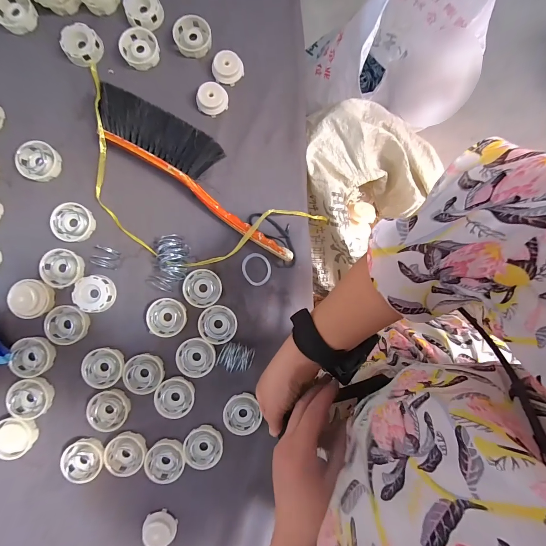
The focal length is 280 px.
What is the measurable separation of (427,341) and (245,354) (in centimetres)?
25.8

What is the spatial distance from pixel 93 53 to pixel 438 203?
0.597 meters

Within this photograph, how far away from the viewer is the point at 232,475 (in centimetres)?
45.9

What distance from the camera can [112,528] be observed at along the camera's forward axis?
1.498ft

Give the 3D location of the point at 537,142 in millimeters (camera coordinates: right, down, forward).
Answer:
(996, -492, 1068)

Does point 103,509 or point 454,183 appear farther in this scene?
point 103,509

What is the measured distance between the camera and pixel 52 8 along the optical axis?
0.480m

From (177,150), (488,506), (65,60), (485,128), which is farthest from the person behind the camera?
(485,128)

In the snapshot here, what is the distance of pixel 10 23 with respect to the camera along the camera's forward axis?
48.4 cm

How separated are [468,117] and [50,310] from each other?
4.356 ft

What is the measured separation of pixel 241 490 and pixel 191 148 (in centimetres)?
55.2

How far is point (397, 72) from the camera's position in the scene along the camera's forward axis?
0.763 m

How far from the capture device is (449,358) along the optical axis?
32.4cm

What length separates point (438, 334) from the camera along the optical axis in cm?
34.9

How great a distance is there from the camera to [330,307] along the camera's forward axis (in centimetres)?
27.1

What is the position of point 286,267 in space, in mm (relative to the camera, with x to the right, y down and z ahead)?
(22, -9, 476)

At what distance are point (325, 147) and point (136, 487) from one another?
647 mm

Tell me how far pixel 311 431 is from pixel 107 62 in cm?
63.4

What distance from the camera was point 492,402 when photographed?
0.176 meters

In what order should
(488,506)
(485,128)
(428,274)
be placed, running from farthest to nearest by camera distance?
(485,128) > (428,274) > (488,506)

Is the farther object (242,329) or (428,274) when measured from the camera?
(242,329)

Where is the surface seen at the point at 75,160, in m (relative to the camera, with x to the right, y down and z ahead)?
(-0.333, -0.190, 0.478)

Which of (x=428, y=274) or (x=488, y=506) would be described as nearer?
(x=488, y=506)
